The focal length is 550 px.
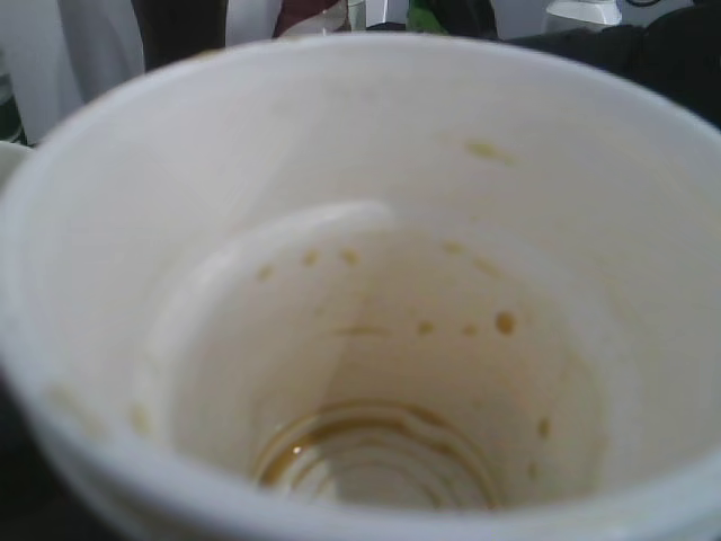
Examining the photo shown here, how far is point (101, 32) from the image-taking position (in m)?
0.409

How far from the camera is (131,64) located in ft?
1.451

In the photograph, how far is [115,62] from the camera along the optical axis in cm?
42.8
